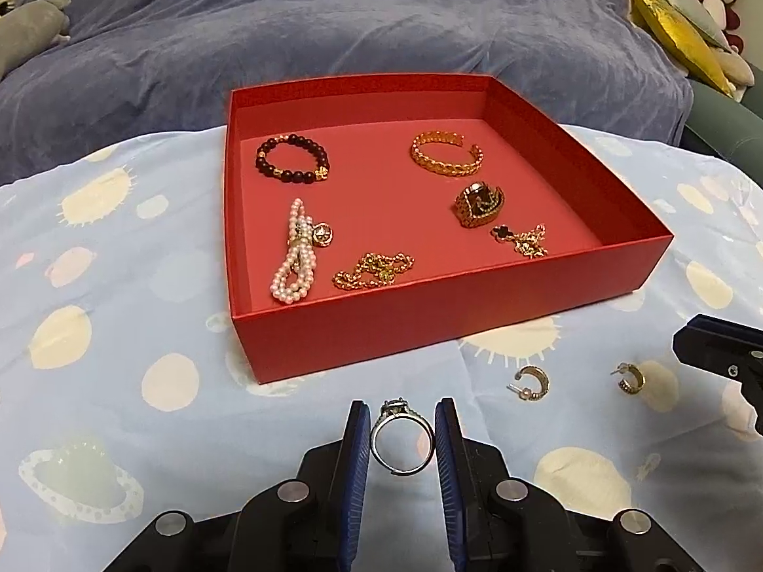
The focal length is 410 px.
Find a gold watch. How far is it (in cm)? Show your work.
Pixel: (479, 205)
Endpoints: (468, 186), (490, 221)
Size in pixels = √((490 − 468)² + (221 − 186)²) = 41 px
Actual size ≈ 2.7 cm
Depth = focal length × actual size ÷ size in pixels = 410 × 2.7 ÷ 41 = 27.0 cm
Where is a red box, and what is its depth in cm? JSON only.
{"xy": [443, 326], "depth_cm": 18.9}
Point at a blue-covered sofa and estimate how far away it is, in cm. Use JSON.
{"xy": [306, 6], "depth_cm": 68.8}
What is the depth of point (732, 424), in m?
0.187
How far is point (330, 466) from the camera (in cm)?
8.7
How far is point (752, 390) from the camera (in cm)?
10.5
